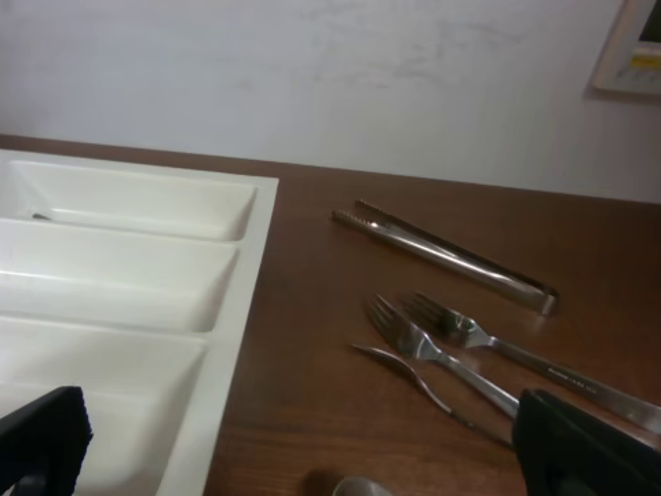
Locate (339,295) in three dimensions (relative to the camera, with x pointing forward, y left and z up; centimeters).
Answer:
(38.3, -0.7, -4.0)

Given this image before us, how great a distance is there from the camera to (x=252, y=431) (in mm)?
261

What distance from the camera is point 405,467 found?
0.257 metres

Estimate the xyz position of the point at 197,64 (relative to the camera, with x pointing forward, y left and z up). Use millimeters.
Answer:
(540, 165, 228)

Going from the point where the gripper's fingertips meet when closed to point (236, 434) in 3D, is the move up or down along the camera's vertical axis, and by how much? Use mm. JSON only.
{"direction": "down", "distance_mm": 75}

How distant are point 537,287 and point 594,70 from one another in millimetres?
321

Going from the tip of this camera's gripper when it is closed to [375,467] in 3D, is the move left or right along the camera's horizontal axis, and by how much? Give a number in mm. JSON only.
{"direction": "right", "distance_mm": 32}

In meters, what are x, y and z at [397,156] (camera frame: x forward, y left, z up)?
(0.612, -0.089, 0.124)

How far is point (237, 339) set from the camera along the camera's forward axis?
0.825 ft

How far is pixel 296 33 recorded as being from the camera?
20.71 inches

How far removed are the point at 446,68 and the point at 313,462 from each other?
47.8 centimetres

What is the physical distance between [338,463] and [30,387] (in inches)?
7.47

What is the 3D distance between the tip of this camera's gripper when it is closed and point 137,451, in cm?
19.0

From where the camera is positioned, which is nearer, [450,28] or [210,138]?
[450,28]

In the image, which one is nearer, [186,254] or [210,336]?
[210,336]

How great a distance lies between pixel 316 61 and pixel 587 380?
43.5cm

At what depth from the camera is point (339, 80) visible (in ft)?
1.826

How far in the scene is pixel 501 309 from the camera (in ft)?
1.305

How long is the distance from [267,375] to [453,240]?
0.274 metres

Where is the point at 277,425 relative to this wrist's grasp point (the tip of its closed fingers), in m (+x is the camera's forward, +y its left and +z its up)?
(0.174, 0.025, -0.073)

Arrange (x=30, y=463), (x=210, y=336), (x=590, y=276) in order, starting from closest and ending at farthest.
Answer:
(x=30, y=463)
(x=210, y=336)
(x=590, y=276)

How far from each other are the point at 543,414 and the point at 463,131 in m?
0.555

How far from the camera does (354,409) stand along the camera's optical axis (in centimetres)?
28.6

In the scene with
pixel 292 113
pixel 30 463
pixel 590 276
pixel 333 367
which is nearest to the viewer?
pixel 30 463

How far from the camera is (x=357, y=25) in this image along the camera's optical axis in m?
0.524

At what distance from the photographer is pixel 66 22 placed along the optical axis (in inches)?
20.00

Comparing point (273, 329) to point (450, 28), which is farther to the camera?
point (450, 28)
